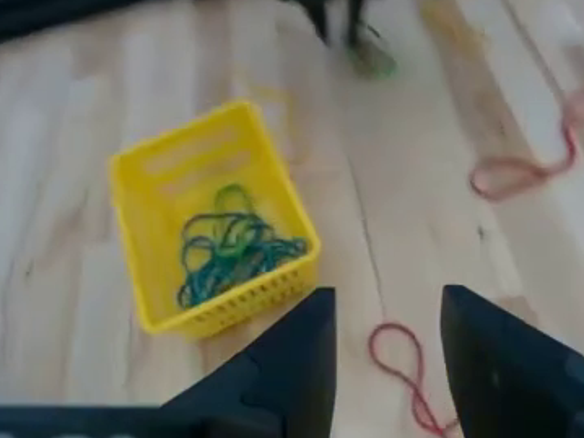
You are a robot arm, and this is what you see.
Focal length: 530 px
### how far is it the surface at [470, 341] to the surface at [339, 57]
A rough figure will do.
435 millimeters

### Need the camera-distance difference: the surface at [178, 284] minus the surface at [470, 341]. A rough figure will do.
294 millimeters

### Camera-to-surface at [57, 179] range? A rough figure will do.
486 millimeters

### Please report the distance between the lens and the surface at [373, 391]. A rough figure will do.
312 millimeters

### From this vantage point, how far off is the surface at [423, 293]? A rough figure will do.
337 millimeters

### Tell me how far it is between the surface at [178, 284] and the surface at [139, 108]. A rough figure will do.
213 millimeters

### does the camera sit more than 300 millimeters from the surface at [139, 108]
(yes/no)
yes

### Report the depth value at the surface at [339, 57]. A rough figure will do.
485 millimeters

